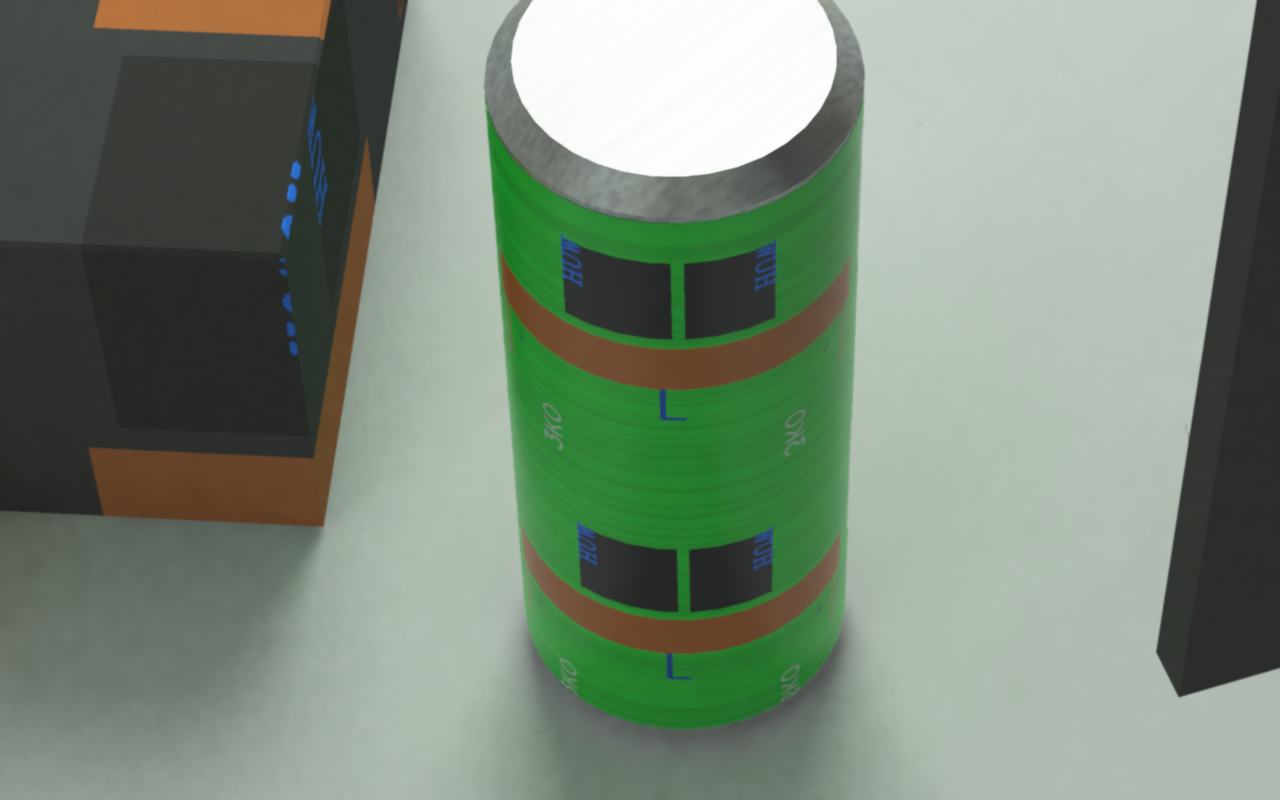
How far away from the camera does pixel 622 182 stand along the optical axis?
503mm

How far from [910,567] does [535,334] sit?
0.372 ft

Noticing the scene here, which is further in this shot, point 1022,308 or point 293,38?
point 1022,308

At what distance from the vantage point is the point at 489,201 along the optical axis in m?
0.679

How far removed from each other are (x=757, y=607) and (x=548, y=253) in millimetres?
85

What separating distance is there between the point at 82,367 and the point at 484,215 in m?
0.100

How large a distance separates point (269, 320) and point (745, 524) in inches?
3.39

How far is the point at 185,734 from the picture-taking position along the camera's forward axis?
0.609m

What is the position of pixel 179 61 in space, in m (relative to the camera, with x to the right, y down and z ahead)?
(-0.075, -0.055, 0.604)

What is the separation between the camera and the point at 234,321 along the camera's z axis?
0.591m

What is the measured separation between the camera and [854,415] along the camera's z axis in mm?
647

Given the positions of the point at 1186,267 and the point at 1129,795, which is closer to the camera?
the point at 1129,795

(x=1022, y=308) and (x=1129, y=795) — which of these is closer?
(x=1129, y=795)

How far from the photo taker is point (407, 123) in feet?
2.268

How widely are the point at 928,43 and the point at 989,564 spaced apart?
12.1 centimetres

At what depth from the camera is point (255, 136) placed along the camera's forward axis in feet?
1.947

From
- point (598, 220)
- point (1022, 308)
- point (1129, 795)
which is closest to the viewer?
point (598, 220)

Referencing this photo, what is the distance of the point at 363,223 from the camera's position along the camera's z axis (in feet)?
2.177

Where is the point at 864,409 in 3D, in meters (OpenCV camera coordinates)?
(0.039, 0.002, 0.647)

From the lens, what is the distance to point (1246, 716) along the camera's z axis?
0.606 m

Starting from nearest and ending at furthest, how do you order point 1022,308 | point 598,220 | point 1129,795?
point 598,220 → point 1129,795 → point 1022,308

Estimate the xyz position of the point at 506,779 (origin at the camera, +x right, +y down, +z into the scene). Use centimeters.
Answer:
(-2.2, 6.1, 60.2)

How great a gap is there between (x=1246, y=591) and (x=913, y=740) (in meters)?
0.116
